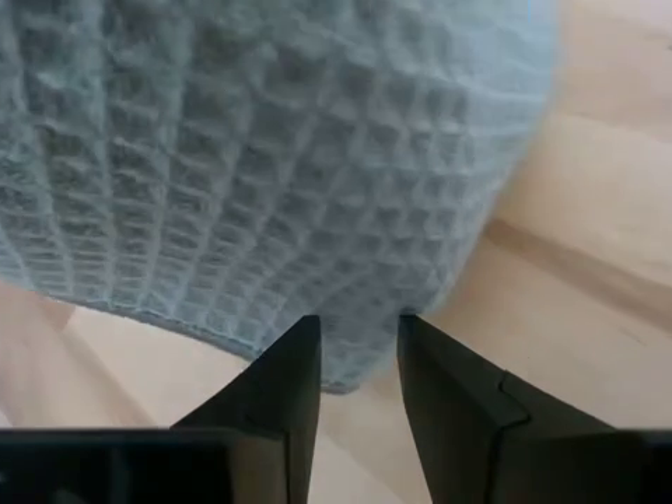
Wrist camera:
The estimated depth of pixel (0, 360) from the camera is 0.22 m.
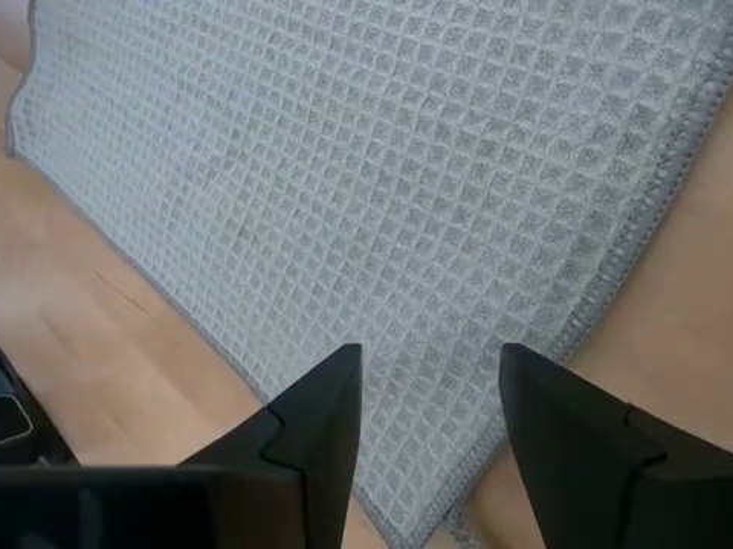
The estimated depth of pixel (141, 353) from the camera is 0.26 m.
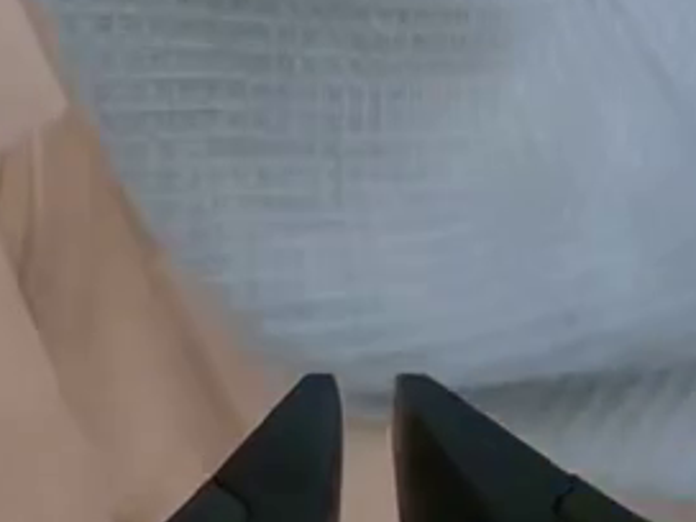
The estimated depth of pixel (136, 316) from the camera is 0.28 m.
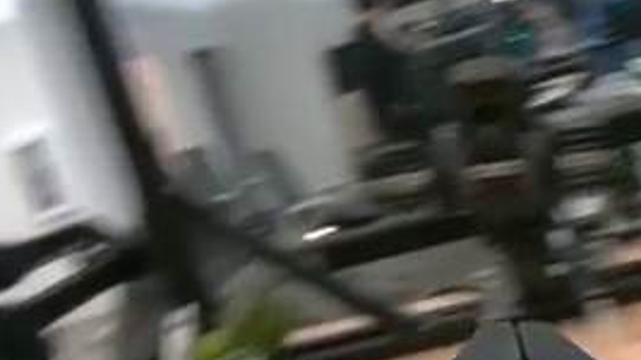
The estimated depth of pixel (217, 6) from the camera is 5.08 m.
